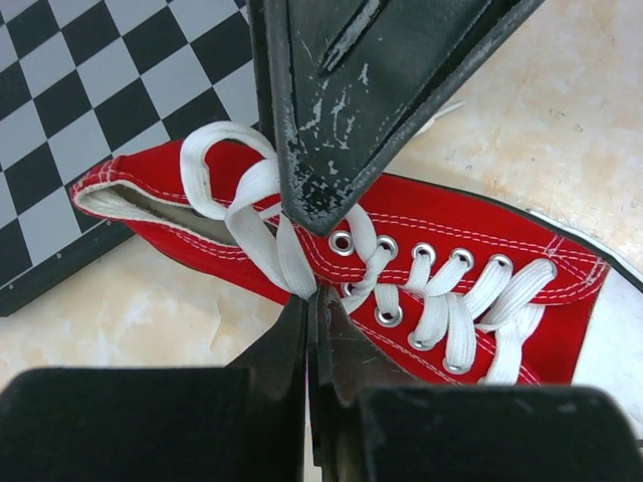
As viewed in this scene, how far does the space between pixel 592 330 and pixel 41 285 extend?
272mm

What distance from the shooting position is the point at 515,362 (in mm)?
153

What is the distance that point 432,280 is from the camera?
0.522 ft

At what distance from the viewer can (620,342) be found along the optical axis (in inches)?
6.21

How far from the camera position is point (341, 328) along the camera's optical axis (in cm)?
10.3

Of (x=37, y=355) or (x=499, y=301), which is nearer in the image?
(x=499, y=301)

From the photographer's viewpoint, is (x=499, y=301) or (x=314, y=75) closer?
(x=314, y=75)

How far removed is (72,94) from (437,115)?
22.3cm

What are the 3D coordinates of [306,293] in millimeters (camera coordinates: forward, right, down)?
(147, -5, 18)

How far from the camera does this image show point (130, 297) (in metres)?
0.251

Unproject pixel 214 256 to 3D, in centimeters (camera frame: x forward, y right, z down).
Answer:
(16.8, -4.2, 0.6)

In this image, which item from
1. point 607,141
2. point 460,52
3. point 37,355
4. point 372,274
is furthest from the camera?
point 37,355

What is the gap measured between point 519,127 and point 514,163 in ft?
0.065

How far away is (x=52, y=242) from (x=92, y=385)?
254 mm

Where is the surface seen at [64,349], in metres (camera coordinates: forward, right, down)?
(0.253, -0.152, 0.065)

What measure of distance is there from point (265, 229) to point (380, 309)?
0.050m

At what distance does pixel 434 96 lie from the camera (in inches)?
3.66

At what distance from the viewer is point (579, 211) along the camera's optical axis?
207 mm

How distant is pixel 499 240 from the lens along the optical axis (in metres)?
0.170

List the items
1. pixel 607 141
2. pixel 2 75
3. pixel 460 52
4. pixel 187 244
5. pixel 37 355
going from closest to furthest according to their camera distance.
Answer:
pixel 460 52
pixel 187 244
pixel 607 141
pixel 37 355
pixel 2 75

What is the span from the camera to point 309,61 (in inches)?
3.51

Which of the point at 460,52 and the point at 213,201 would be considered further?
the point at 213,201

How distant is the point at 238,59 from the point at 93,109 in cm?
9.6
